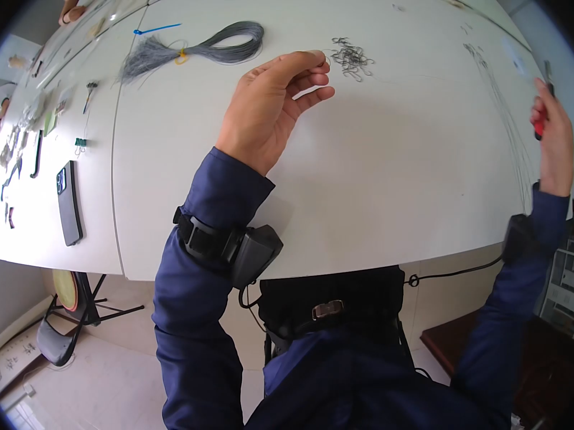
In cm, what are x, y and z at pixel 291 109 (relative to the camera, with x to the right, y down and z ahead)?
(0.5, -11.2, 21.3)

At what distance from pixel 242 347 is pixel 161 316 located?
61.43 inches

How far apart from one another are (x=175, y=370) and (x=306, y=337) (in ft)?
0.79

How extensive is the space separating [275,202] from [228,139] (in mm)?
106

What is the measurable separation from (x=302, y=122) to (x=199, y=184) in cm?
14.2

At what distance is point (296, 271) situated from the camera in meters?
0.26

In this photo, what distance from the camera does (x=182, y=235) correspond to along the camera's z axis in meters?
0.19

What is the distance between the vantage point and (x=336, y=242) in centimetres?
25.0

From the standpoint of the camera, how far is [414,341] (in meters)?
1.04

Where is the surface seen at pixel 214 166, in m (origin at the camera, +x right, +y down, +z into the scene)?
(-0.059, -0.040, 0.169)

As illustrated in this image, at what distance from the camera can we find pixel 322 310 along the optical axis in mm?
387

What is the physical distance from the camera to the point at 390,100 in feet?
0.77

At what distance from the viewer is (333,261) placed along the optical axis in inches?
9.97

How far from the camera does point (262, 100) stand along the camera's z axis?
0.504ft

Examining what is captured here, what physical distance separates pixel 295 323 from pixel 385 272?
0.22 m

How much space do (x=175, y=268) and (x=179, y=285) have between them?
0.059 feet

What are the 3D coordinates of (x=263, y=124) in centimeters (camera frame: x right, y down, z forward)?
(-1.9, -7.2, 16.5)

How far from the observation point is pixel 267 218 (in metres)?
0.26
